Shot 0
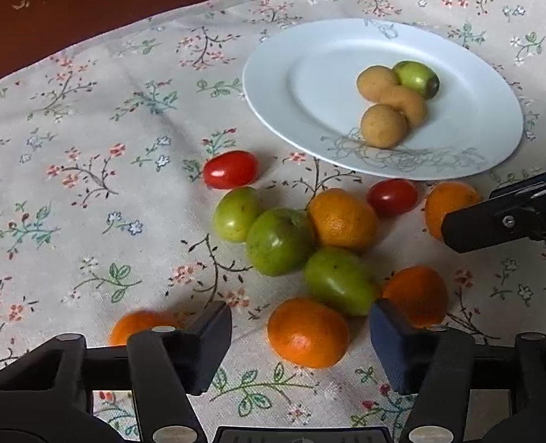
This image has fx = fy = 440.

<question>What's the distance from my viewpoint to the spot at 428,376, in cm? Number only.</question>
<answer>8.0</answer>
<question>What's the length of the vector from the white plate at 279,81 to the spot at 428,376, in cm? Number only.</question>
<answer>25.8</answer>
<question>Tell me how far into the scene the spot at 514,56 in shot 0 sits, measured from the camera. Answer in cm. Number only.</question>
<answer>34.9</answer>
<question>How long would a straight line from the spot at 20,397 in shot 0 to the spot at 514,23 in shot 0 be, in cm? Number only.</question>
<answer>44.6</answer>
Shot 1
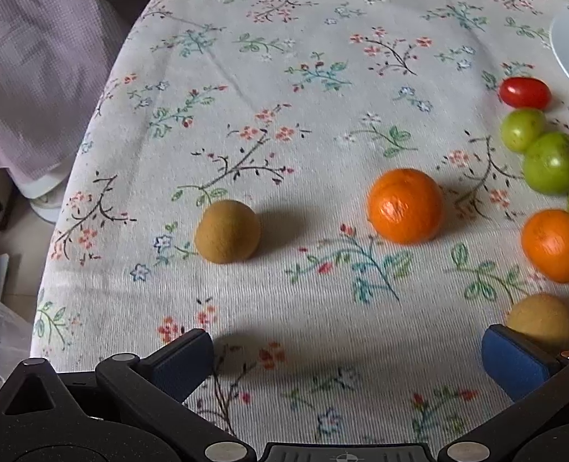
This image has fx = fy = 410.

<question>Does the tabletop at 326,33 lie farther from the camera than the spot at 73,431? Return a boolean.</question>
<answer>True</answer>
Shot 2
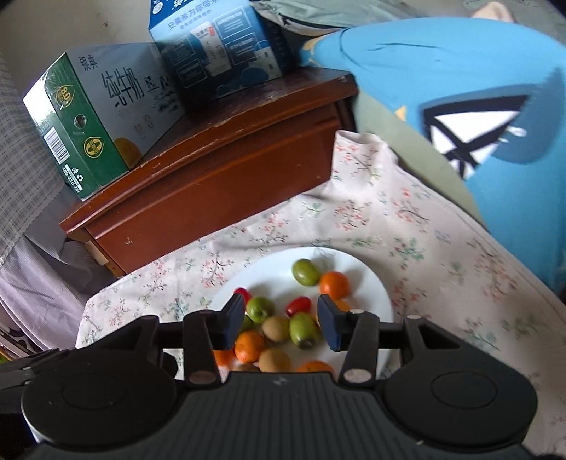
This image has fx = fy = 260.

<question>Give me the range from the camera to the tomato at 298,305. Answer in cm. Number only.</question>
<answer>25.6</answer>
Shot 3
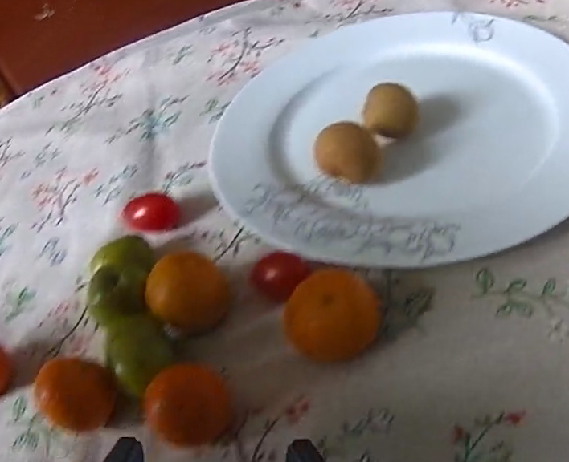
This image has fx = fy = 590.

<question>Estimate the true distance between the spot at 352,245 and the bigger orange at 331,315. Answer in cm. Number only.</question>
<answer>4.1</answer>
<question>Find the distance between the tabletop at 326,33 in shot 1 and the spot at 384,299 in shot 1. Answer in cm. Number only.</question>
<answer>20.0</answer>
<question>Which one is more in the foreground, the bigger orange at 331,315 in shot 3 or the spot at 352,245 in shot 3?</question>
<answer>bigger orange at 331,315 in shot 3</answer>
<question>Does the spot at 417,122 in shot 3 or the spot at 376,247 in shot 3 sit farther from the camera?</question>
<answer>spot at 417,122 in shot 3</answer>
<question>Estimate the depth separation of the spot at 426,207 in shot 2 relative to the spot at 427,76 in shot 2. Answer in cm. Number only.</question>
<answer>7.2</answer>
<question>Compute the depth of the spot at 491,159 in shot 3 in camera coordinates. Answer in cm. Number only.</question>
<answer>26.4</answer>
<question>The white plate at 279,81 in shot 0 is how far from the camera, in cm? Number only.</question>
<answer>30.0</answer>
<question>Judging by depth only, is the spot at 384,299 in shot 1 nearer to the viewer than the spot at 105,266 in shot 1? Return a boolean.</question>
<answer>True</answer>
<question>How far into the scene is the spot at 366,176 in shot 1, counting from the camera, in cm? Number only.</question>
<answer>19.5</answer>
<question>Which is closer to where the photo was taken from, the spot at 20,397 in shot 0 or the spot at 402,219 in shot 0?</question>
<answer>spot at 20,397 in shot 0</answer>
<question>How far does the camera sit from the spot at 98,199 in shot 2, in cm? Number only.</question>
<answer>31.1</answer>
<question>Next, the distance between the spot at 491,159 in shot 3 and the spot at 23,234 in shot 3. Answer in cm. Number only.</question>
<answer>26.6</answer>
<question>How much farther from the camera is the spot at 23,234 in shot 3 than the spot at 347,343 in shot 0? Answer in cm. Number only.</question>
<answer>17.2</answer>
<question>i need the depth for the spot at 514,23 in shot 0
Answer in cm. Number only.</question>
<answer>33.9</answer>
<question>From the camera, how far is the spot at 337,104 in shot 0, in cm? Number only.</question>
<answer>29.3</answer>
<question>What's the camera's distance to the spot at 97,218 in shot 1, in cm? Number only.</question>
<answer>20.4</answer>
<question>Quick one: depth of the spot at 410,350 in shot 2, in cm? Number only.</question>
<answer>6.8</answer>
